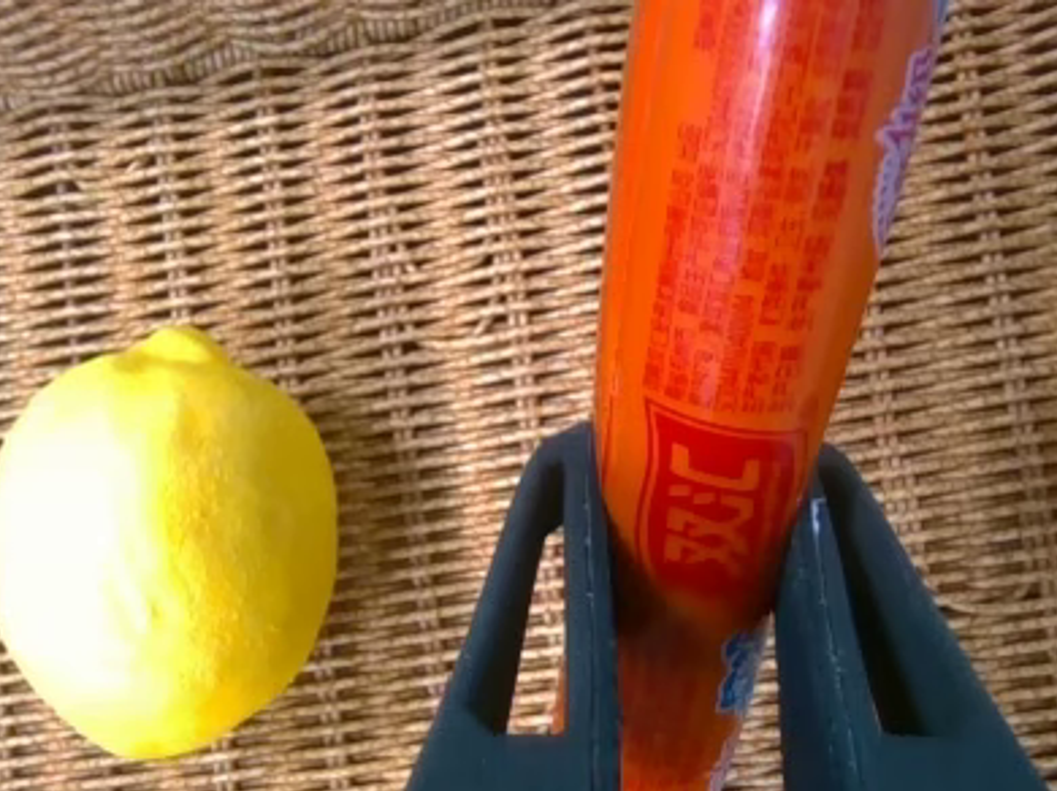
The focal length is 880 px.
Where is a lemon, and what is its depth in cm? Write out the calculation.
Position in the image: (163, 478)
Edges: (54, 379), (267, 699)
Span in the image = √((267 − 54)² + (699 − 379)²) = 384 px
Physical span ≈ 7.6 cm
Distance from the camera = focal length × physical span ÷ span in the image = 880 × 7.6 ÷ 384 = 17.4 cm
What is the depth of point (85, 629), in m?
0.162
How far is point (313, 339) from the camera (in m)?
0.223
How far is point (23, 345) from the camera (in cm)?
22.7
